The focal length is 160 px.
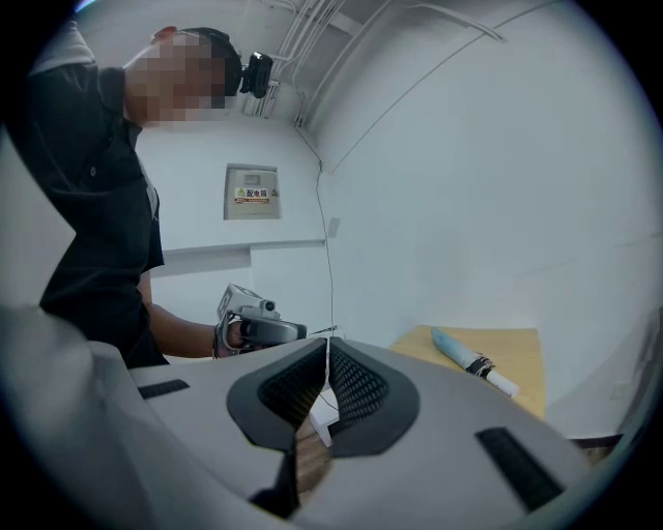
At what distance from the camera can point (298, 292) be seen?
125.3 centimetres

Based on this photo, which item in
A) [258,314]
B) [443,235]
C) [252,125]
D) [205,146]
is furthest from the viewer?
[252,125]

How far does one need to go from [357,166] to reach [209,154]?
1.296 metres

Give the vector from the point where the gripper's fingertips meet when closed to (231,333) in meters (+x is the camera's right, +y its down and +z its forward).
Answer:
(-0.153, 0.061, 0.104)

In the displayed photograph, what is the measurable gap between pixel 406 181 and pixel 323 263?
926 millimetres

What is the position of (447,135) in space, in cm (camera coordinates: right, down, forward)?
(57.1, -63.4, 54.5)

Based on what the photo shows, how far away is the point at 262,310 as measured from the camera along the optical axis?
0.844ft

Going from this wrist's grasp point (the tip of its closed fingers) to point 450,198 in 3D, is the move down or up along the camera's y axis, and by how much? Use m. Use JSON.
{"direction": "up", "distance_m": 0.362}

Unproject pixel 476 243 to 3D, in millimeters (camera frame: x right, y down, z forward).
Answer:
(642, -81, 553)

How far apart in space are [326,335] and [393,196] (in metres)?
1.197

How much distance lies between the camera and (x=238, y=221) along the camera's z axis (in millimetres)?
1068

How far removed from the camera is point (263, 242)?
113.9 centimetres

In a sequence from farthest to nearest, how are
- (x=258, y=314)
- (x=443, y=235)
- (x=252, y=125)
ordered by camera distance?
(x=252, y=125)
(x=443, y=235)
(x=258, y=314)

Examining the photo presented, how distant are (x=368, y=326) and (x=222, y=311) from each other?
1154 millimetres

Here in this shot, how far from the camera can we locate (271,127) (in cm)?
134.8

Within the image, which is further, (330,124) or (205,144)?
(330,124)

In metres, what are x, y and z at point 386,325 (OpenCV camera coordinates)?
(0.384, 0.451, 1.028)

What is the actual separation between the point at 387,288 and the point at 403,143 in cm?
92.6

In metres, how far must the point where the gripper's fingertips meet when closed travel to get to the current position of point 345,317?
1.395

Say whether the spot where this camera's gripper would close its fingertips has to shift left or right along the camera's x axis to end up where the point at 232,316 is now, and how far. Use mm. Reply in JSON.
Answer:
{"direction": "left", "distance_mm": 151}

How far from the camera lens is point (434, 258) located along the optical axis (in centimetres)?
73.6

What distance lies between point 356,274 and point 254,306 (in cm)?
105.6

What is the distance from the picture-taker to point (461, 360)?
1.190 feet

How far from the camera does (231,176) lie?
1.113 metres

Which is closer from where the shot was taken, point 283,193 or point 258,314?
point 258,314

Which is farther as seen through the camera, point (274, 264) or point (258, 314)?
point (274, 264)

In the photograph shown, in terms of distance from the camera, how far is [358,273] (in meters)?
1.235
